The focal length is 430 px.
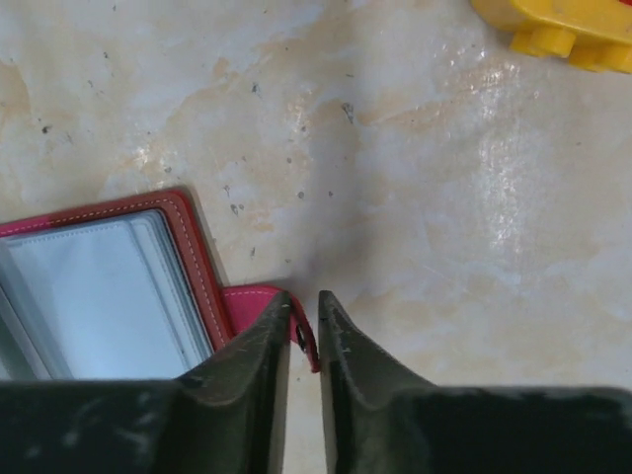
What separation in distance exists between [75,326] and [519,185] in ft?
0.574

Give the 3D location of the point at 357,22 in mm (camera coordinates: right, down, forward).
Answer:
(12, -63, 125)

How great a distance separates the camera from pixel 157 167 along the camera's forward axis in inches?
5.96

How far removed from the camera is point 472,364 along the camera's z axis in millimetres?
163

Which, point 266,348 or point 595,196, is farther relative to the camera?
point 595,196

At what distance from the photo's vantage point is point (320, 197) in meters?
0.147

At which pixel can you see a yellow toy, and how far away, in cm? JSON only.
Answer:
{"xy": [608, 22], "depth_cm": 9.0}

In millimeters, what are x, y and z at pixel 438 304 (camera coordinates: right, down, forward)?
(45, 25, 155)

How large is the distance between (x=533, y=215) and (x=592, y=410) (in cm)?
11.9

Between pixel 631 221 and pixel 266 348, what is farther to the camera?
pixel 631 221

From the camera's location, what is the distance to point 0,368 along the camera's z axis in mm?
189

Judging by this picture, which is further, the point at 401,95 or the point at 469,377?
the point at 469,377

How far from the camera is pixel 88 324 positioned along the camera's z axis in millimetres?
171

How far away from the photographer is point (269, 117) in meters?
0.139

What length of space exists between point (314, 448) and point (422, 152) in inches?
5.49

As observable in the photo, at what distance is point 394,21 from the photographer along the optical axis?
0.124 metres

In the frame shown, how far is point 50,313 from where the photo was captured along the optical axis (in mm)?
172

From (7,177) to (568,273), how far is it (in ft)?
0.682
